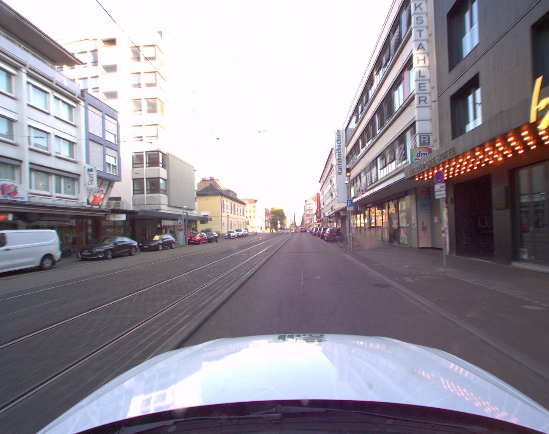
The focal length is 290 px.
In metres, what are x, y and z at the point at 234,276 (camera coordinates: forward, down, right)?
(8.89, 1.82, -1.19)

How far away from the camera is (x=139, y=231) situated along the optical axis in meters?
37.2

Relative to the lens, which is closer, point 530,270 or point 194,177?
point 530,270

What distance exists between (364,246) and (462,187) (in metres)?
9.01

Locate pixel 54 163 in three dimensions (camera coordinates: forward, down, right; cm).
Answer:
(2129, -362, -1506)

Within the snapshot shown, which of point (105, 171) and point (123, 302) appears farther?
point (105, 171)

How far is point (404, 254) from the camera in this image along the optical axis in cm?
1393

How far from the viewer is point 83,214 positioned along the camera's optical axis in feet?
69.2

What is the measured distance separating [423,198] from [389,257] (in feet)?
15.6

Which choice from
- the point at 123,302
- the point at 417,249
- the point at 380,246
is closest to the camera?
the point at 123,302

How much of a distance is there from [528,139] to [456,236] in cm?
588

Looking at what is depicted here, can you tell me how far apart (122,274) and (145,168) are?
93.0 ft

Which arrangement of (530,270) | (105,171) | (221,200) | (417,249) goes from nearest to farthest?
(530,270)
(417,249)
(105,171)
(221,200)

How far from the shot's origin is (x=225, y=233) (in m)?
63.3

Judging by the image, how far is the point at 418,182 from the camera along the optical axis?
13.6 metres

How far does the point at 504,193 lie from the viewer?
341 inches

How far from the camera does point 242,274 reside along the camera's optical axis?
30.4 feet

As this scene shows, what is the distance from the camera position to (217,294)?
6.60 meters

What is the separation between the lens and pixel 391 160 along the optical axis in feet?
64.3

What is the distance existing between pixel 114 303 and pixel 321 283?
4897mm

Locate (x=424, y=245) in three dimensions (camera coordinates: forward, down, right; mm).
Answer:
(15527, 1588, 8502)

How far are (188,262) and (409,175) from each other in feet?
35.6

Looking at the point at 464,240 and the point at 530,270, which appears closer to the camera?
the point at 530,270
